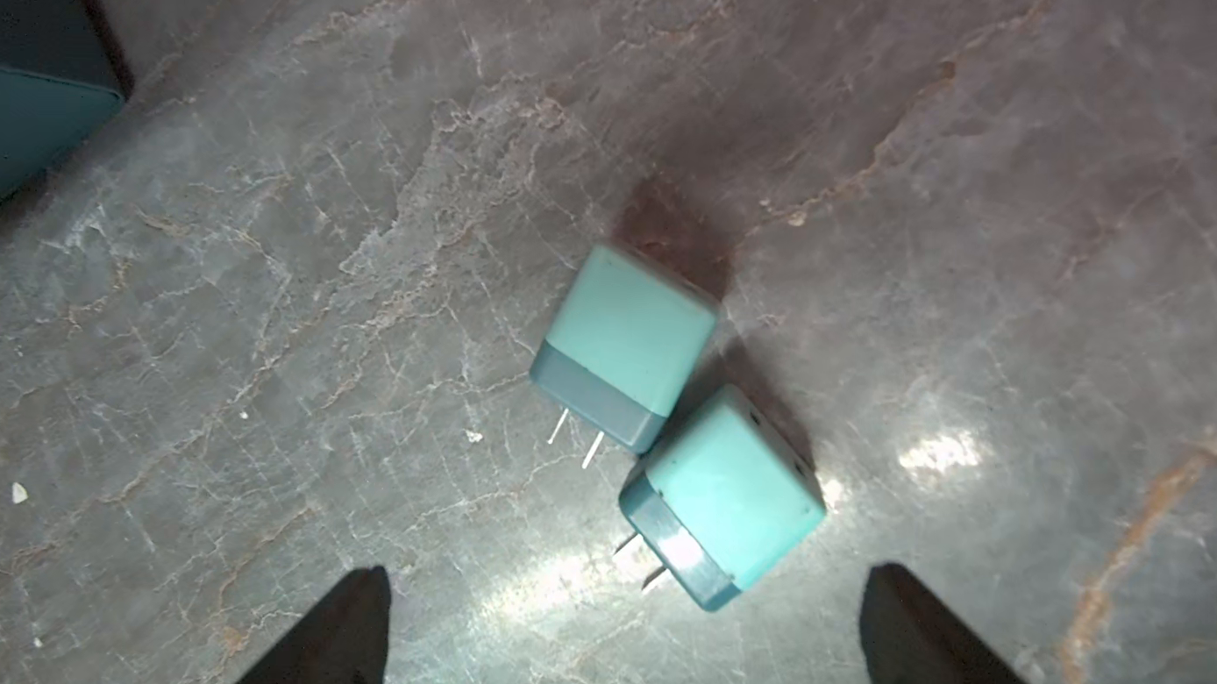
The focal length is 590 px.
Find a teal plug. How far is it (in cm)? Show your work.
Pixel: (723, 503)
Opposite edges: (657, 559), (785, 441)
Size in pixels = sqrt((785 - 657)**2 + (559 - 441)**2) = 174 px
True size ~ 4.8 cm
Depth = focal length * true size / size in pixels = 590 * 4.8 / 174 = 16.3 cm
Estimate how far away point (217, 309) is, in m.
0.226
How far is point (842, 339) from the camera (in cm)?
17.8
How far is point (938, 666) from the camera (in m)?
0.073
